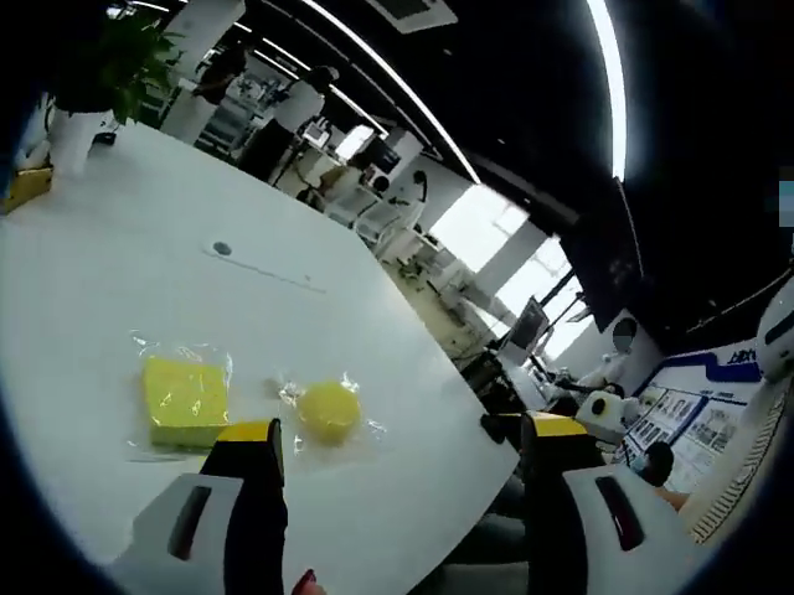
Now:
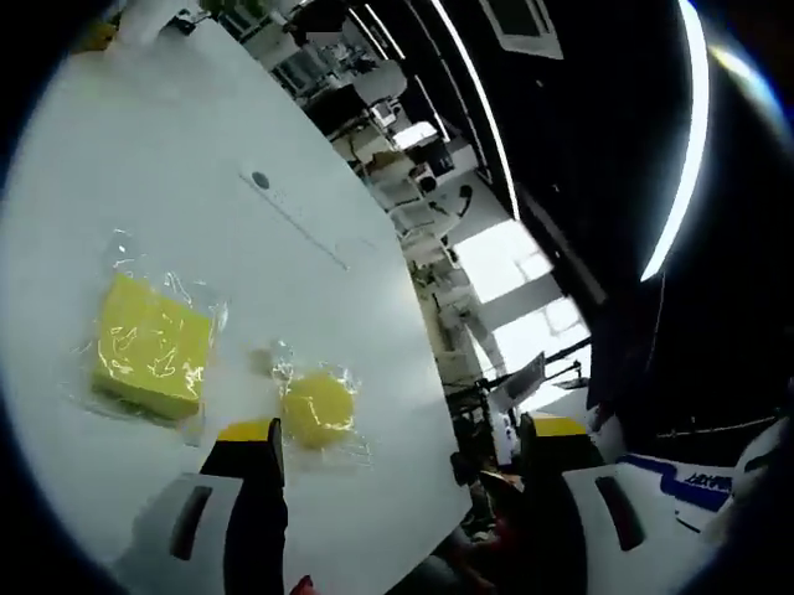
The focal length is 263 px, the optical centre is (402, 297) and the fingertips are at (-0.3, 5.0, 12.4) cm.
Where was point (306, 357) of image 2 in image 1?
[308, 376]
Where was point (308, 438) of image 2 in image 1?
[322, 436]
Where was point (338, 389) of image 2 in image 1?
[340, 392]
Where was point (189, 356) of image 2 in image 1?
[213, 397]
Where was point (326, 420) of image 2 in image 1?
[336, 420]
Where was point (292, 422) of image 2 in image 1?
[306, 427]
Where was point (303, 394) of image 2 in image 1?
[311, 403]
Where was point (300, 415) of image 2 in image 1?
[312, 420]
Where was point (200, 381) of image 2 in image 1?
[225, 410]
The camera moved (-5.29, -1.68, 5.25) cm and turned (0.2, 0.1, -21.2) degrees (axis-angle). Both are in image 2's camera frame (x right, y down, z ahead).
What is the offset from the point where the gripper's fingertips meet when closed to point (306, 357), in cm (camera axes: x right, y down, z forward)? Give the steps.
Match in image 1: (308, 376)
Lens distortion: too large to triangulate
Estimated depth: about 30.5 cm
Right of the camera: about -11.9 cm
Down from the camera: about 7.5 cm
Offset = (right, down, depth) - fingertips = (-11.9, 7.5, 30.5) - (-0.3, 5.0, 12.4) = (-11.6, 2.5, 18.1) cm
Would closing now pinch that exact spot? no
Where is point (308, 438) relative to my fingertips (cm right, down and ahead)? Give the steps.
Match in image 1: (322, 436)
Lens distortion: too large to triangulate
Estimated depth: about 22.7 cm
Right of the camera: about -9.5 cm
Down from the camera: about 14.3 cm
Offset = (right, down, depth) - fingertips = (-9.5, 14.3, 22.7) - (-0.3, 5.0, 12.4) = (-9.2, 9.3, 10.3) cm
Would closing now pinch that exact spot? no
